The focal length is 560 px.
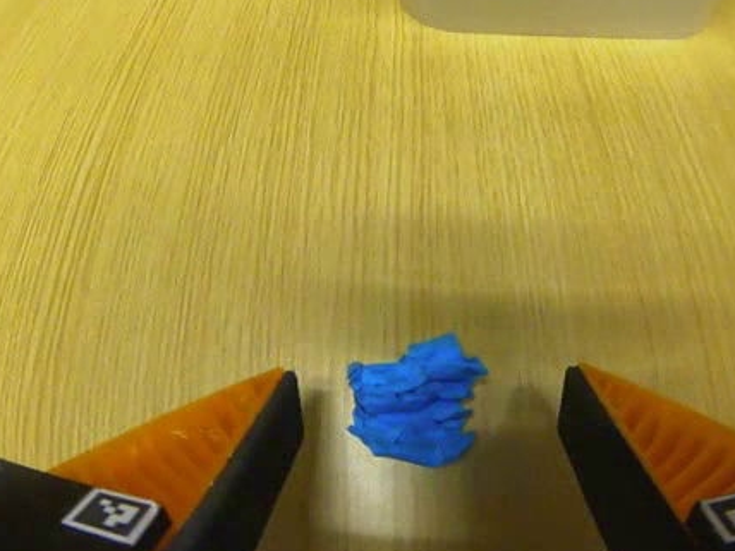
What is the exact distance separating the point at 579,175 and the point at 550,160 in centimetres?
1.3

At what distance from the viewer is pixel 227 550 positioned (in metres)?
0.10

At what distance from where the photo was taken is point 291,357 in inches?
6.73

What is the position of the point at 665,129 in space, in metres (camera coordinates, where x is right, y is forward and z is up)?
(0.120, 0.191, 0.063)

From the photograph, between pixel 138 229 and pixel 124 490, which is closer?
pixel 124 490

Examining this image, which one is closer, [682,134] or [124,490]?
[124,490]

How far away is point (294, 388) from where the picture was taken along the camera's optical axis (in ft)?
0.49

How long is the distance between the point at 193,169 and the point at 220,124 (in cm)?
2.5

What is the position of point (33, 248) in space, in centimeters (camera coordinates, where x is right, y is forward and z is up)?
(-13.3, 19.0, 0.4)

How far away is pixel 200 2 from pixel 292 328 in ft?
0.65

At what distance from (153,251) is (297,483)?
0.10 meters

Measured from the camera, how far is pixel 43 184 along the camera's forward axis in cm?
20.2

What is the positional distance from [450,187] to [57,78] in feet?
0.67

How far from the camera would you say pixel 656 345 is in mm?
162

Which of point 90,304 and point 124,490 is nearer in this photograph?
point 124,490

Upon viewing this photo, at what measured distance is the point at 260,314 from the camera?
17.7 cm

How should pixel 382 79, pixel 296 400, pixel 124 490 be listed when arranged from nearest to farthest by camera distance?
1. pixel 124 490
2. pixel 296 400
3. pixel 382 79

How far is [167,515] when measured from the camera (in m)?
0.09

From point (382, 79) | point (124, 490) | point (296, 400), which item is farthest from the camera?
point (382, 79)

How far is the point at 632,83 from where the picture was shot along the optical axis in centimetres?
20.2

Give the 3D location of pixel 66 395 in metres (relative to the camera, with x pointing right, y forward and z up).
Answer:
(-0.105, 0.168, -0.053)

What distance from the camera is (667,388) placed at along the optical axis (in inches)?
6.13

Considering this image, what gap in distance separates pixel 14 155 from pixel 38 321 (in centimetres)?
9.2
